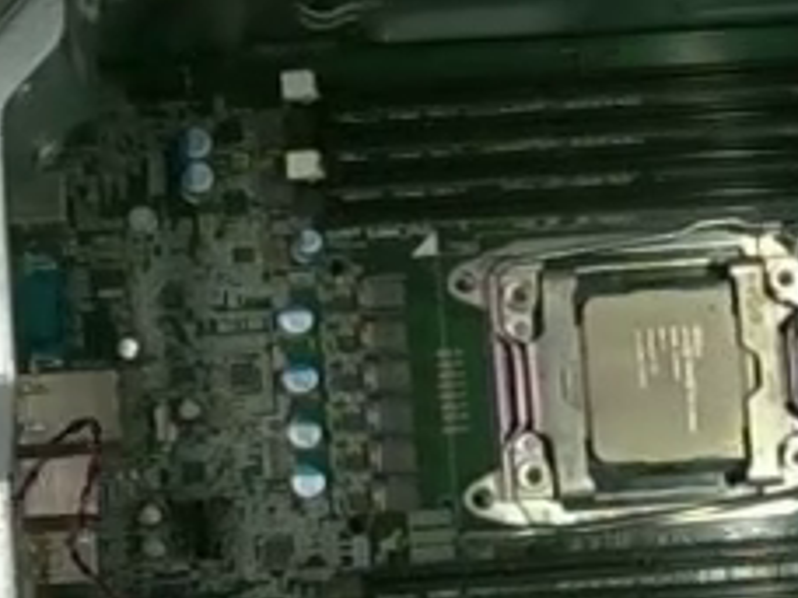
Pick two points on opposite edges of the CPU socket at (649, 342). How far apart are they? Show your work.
Real size ≈ 7.1 cm
Edges: (641, 236), (663, 511)
Size in the image = √((663 - 641)² + (511 - 236)²) = 276 px
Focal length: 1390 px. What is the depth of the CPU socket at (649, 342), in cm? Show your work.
Distance from the camera = focal length · real size / size in the image = 1390 · 7.1 / 276 = 35.8 cm
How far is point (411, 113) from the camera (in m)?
0.360
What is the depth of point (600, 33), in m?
0.362
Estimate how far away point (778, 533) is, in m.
0.357
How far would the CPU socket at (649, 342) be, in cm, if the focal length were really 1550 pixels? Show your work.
Distance from the camera = focal length · real size / size in the image = 1550 · 7.1 / 276 = 39.9 cm
